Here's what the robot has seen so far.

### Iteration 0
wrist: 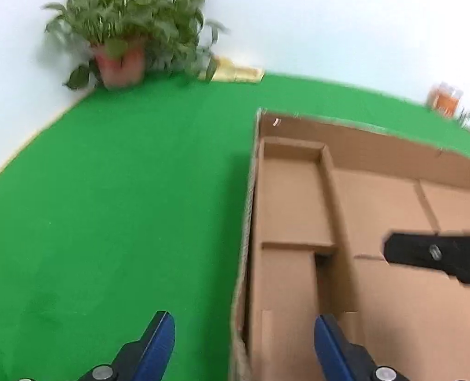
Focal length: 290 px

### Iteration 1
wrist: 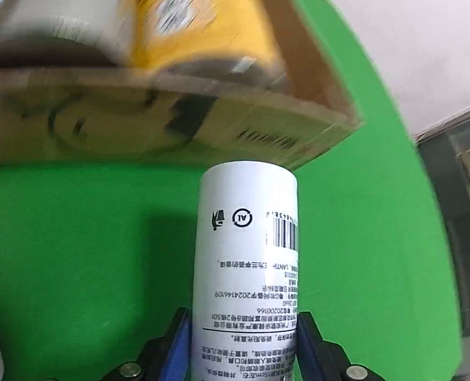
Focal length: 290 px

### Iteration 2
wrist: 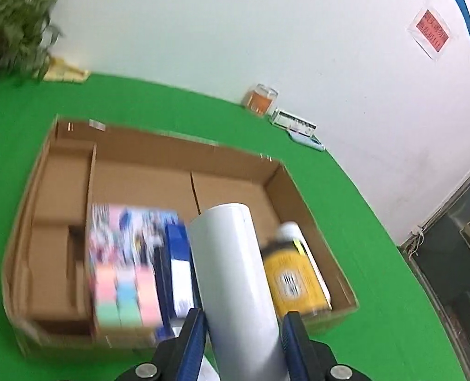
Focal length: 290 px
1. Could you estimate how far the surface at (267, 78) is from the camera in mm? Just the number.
954
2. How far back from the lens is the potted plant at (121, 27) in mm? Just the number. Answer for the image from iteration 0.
533
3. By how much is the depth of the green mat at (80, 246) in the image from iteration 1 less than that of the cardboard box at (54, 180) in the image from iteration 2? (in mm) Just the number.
192
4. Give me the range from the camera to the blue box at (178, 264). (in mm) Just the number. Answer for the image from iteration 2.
274
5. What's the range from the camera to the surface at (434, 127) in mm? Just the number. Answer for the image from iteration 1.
1781
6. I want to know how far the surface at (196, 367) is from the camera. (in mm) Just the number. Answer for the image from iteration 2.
84
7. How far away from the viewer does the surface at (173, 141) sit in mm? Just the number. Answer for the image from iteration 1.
146
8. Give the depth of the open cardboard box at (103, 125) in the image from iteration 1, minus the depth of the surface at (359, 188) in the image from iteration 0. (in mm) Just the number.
-237
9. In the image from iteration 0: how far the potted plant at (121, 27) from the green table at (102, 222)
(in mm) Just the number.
476
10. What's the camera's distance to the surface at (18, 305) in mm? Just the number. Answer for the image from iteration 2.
177
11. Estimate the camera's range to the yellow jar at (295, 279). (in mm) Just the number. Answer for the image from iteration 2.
325
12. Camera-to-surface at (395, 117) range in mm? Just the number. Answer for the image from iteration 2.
1207
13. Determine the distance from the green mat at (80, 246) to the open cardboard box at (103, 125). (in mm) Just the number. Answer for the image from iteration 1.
61
